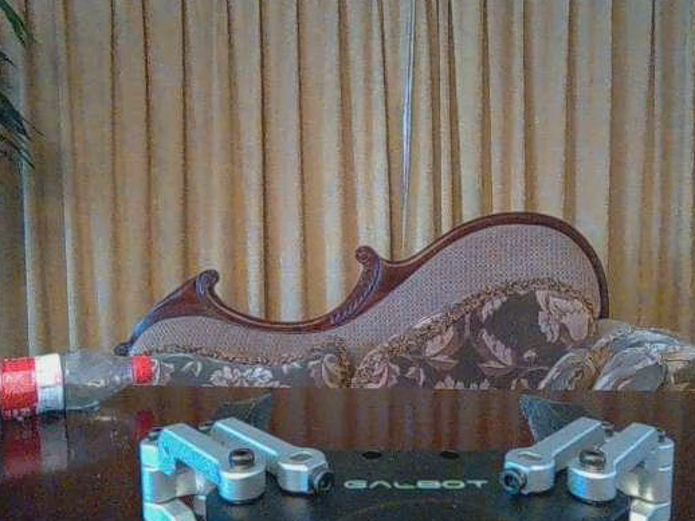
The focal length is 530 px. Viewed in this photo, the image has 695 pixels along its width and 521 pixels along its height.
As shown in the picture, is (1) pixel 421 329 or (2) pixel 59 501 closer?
(2) pixel 59 501

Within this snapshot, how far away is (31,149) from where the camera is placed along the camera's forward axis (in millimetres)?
2485

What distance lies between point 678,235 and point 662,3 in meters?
0.991

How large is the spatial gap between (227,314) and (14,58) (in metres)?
1.665

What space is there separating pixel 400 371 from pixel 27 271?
1.922m

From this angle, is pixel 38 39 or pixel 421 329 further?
pixel 38 39

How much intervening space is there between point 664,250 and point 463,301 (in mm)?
1273

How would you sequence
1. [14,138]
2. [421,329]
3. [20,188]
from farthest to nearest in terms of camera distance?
[20,188]
[14,138]
[421,329]

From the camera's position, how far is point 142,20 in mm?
2421

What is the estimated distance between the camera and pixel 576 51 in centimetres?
224.5

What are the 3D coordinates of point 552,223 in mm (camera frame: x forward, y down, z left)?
(1749, -124, -693)

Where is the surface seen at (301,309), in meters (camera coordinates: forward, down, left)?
(2.375, 0.223, 0.206)

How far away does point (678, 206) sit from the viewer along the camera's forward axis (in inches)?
86.37

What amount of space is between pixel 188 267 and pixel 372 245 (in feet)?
2.790

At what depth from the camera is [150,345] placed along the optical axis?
180.3 cm

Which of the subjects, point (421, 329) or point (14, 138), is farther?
point (14, 138)

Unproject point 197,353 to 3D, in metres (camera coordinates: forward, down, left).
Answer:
(1.643, 0.292, 0.463)

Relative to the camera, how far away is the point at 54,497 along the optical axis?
0.375 m

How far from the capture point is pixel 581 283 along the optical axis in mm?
1678

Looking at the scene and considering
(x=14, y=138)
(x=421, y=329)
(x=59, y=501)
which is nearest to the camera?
(x=59, y=501)

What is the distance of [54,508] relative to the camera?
1.181 ft

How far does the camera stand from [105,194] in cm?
246.4

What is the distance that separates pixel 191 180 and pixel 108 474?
2146 mm
